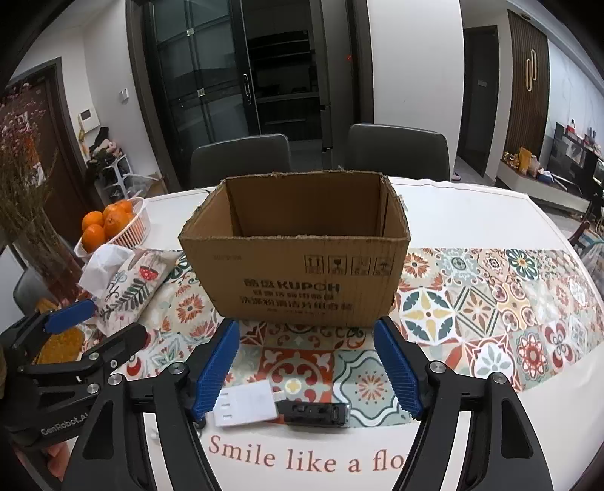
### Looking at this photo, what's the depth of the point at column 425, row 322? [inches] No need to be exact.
Maybe 11 in.

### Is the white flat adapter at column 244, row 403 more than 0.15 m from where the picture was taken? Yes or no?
yes

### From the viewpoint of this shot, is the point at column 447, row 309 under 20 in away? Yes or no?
yes

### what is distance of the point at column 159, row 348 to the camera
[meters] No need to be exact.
About 0.29 m from the camera.

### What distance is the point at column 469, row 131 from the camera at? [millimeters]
Close to 2308 mm.

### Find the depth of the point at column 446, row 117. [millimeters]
1052 mm from the camera.

